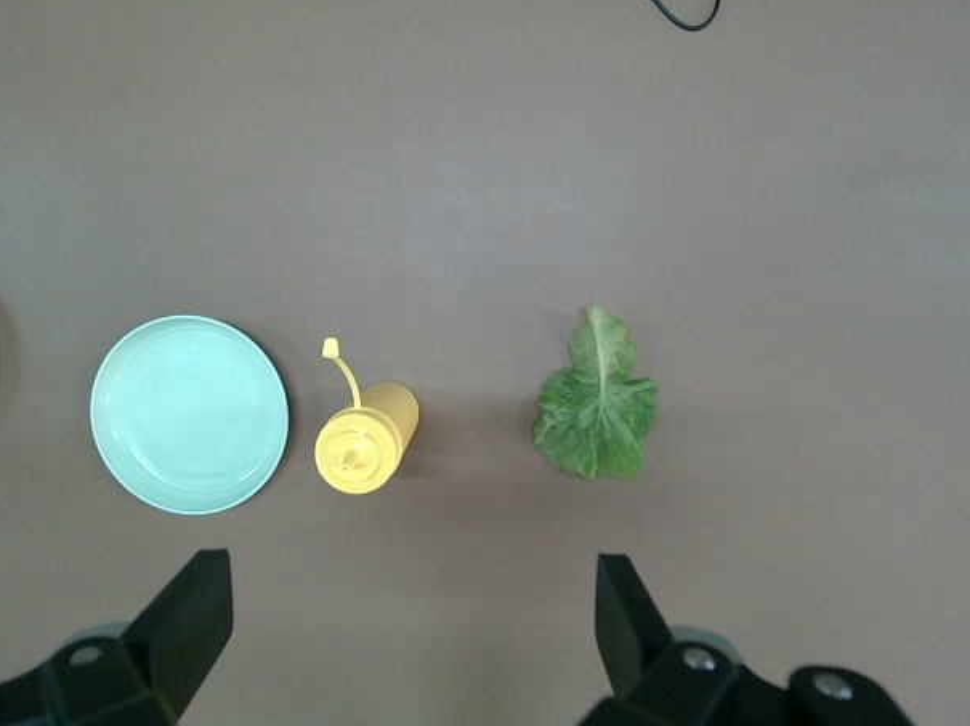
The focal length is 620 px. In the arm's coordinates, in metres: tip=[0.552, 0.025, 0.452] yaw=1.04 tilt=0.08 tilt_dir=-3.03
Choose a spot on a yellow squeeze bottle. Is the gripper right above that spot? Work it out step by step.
Yellow squeeze bottle: pixel (363, 444)
Where the gripper would land: (466, 378)
Error right in the picture ≈ -0.071 m
Error up in the picture ≈ -0.028 m
Picture right, in the arm's axes = (cos(yaw), sin(yaw)) = (cos(1.04), sin(1.04)) = (0.506, 0.862)
Picture up, in the arm's axes = (-sin(yaw), cos(yaw)) = (-0.862, 0.506)
Move = error right * picture right + error up * picture up = -0.071 * (0.506, 0.862) + (-0.028) * (-0.862, 0.506) = (-0.012, -0.075) m
Target = tip + move = (0.552, 0.025) + (-0.012, -0.075) = (0.540, -0.050) m
Length of the move = sqrt((-0.012)^2 + (-0.075)^2) = 0.076 m
Lined up (within 0.02 m)? 0.076 >= 0.02, so no
